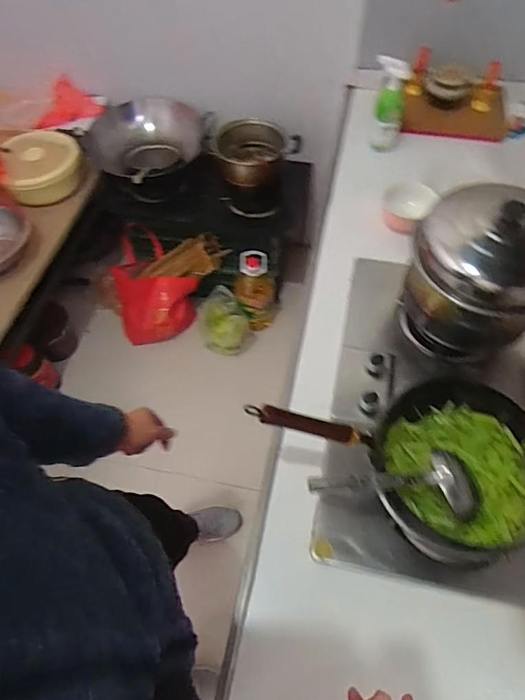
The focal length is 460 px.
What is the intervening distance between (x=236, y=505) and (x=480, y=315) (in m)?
1.024

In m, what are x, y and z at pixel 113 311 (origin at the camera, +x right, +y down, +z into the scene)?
(-0.616, -0.158, 1.903)

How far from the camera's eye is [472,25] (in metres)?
1.300

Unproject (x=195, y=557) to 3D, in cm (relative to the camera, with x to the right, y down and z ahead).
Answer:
(-20.4, 63.0, 139.8)

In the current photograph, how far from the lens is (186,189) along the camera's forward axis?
1.606 metres

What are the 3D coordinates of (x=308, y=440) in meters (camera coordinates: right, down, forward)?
(0.088, 0.172, 0.874)

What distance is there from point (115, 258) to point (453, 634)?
5.371ft

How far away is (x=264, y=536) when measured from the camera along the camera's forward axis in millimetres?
799

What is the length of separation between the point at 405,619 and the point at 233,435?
0.948m

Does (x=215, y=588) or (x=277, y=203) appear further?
(x=277, y=203)

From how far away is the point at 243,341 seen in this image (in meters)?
1.783

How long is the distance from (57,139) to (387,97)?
1.084 m

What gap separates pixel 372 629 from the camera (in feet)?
2.431

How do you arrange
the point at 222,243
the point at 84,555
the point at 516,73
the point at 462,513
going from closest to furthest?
the point at 84,555
the point at 462,513
the point at 516,73
the point at 222,243

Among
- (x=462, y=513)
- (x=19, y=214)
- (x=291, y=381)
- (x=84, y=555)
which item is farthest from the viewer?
(x=19, y=214)

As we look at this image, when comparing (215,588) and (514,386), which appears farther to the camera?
(215,588)

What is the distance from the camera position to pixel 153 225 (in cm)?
172.3

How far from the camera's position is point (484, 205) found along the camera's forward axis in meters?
0.781

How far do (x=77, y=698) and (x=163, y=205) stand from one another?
5.190 ft

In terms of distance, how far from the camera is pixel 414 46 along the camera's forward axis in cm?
140.6

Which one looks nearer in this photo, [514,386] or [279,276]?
[514,386]

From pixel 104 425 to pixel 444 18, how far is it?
4.745 feet

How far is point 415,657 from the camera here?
0.736m
